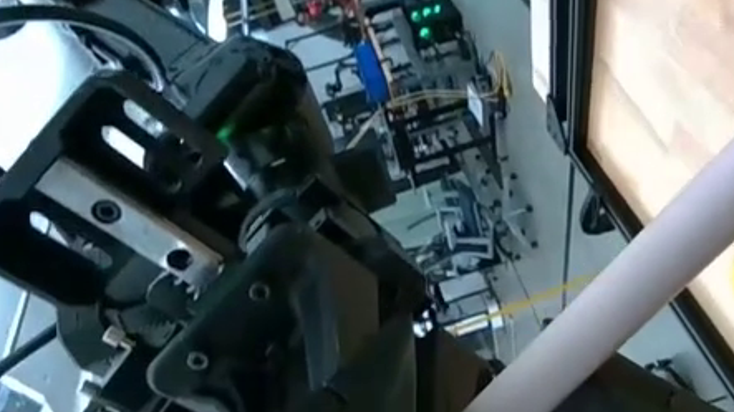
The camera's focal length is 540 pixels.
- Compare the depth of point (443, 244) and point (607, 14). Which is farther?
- Point (443, 244).
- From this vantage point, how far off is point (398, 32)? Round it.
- Roughly 522 centimeters.
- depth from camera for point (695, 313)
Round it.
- Roughly 48 centimeters.
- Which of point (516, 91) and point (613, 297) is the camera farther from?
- Point (516, 91).
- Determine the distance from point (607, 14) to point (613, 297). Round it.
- Roughly 53 centimeters.
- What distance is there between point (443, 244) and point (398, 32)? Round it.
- Roughly 207 centimeters.
